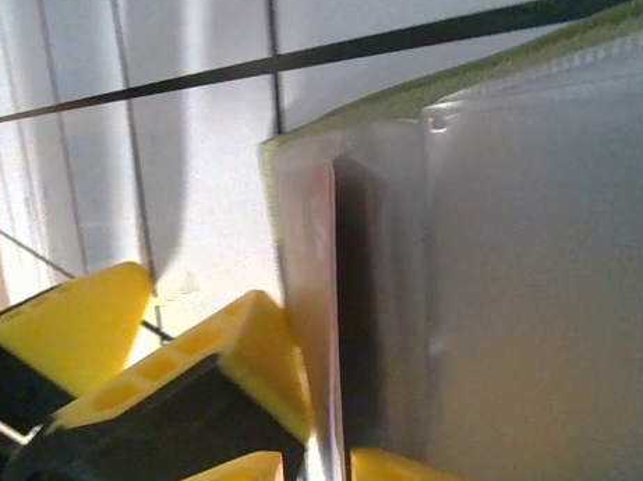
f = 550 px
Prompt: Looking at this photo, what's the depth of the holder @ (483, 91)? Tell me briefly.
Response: The holder @ (483, 91) sits 9.4cm from the camera.

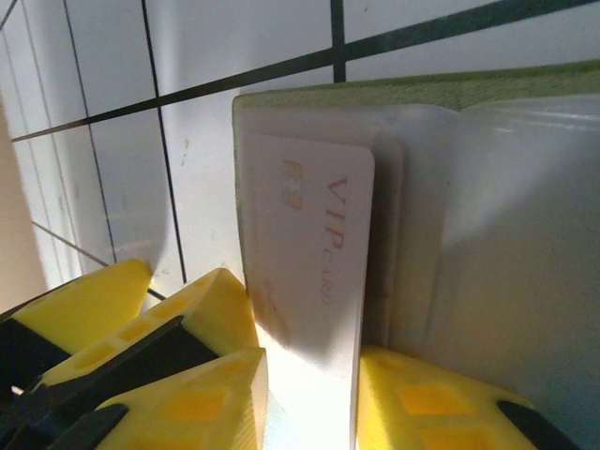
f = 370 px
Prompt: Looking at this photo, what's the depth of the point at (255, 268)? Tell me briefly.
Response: The point at (255, 268) sits 12.1cm from the camera.

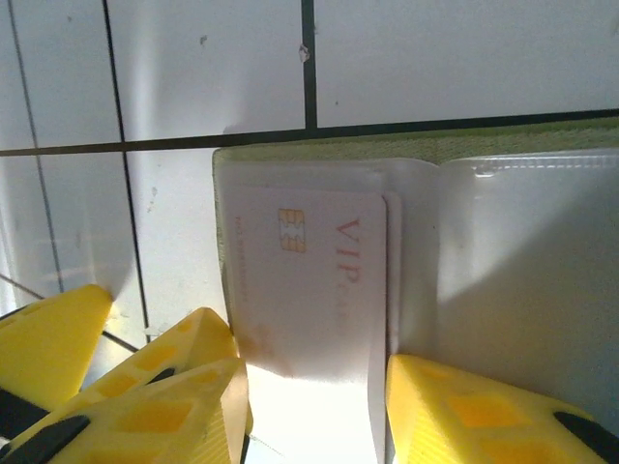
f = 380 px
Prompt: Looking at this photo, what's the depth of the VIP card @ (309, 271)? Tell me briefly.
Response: The VIP card @ (309, 271) sits 10.0cm from the camera.

